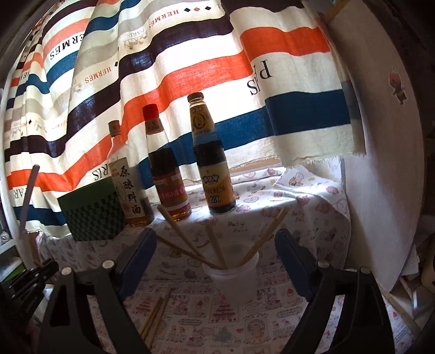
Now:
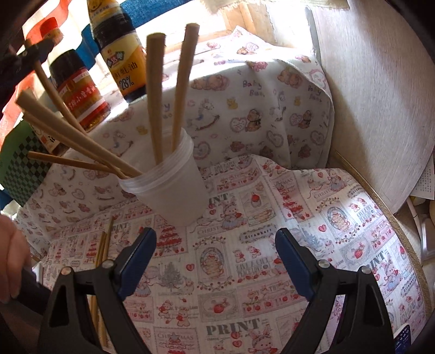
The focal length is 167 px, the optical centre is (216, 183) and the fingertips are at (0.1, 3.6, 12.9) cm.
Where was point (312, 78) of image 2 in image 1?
[338, 207]
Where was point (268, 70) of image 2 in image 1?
[309, 204]
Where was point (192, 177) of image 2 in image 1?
[253, 274]
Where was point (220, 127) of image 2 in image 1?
[273, 242]
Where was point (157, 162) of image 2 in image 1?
[239, 263]
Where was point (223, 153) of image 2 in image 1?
[270, 259]
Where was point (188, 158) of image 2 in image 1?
[255, 265]
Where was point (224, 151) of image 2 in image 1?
[271, 258]
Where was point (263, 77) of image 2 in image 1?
[306, 209]
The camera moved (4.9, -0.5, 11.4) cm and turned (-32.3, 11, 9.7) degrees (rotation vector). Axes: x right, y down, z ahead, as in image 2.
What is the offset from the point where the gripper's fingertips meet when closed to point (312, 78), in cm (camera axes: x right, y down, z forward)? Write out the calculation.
Same point in image 1: (338, 207)
Lens distortion: too large to triangulate
Estimated depth ≈ 17.1 cm
Right of the camera ≈ 13.6 cm
Down from the camera ≈ -14.8 cm
Offset = (right, down, depth) - fingertips = (13.6, -14.8, 17.1) - (0.1, 3.6, 12.9) = (13.5, -18.4, 4.2) cm
Between the fingers? no
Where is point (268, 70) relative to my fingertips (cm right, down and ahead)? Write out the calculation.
Same point in image 1: (309, 204)
Lens distortion: too large to triangulate
Estimated depth ≈ 17.6 cm
Right of the camera ≈ 7.0 cm
Down from the camera ≈ -15.0 cm
Offset = (right, down, depth) - fingertips = (7.0, -15.0, 17.6) - (0.1, 3.6, 12.9) = (6.9, -18.6, 4.7) cm
Between the fingers? no
